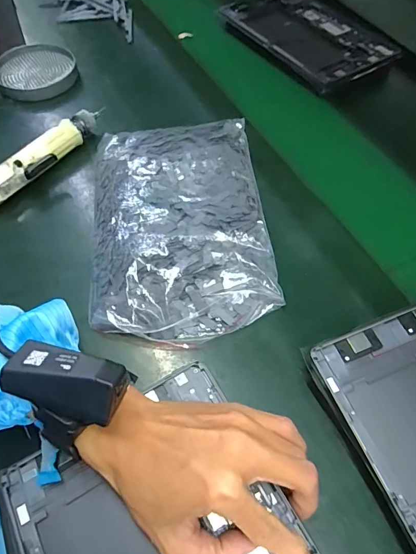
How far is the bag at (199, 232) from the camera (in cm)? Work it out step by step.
Edges: (186, 126), (186, 347)
Real size ≈ 23.8 cm
Size in pixels = 347 − 126 = 221 px
Focal length ≈ 390 px
Depth = focal length × real size ÷ size in pixels = 390 × 23.8 ÷ 221 = 42.0 cm
